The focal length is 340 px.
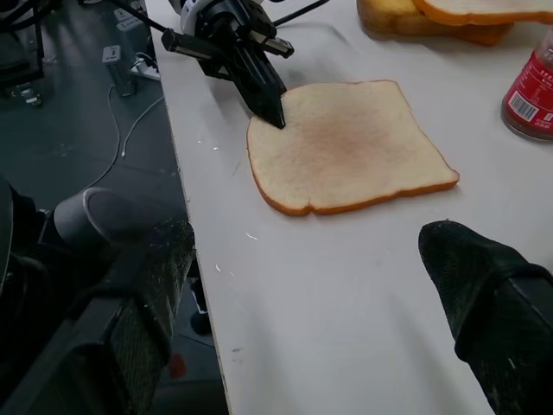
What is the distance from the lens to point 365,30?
0.352 meters

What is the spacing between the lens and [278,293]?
0.682 feet

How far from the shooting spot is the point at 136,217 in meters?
0.420

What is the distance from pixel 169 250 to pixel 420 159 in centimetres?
20.7

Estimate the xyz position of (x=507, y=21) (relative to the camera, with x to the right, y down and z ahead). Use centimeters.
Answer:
(20.8, -16.5, 29.8)

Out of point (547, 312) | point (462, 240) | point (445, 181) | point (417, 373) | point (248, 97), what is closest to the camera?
point (547, 312)

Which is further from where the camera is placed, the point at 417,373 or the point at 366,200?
the point at 366,200

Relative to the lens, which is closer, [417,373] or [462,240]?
[462,240]

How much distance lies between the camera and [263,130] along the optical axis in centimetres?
26.9

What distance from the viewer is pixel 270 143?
260 mm

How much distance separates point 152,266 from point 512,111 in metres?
0.294

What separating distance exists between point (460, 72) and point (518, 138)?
8.7 centimetres

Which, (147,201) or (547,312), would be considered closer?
(547,312)

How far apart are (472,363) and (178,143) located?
257 mm

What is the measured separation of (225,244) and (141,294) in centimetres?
16.3

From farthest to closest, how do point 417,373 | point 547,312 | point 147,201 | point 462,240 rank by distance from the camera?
point 147,201 > point 417,373 > point 462,240 > point 547,312

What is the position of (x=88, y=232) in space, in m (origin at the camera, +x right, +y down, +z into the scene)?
(-0.199, 0.027, 0.367)

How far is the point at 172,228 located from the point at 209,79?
0.882ft

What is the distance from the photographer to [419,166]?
0.234m

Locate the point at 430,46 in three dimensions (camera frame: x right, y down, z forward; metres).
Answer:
(0.156, -0.158, 0.331)

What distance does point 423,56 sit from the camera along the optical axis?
32.4 centimetres

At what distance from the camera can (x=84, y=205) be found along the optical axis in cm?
37.4

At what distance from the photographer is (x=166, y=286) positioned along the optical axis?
3.04 inches
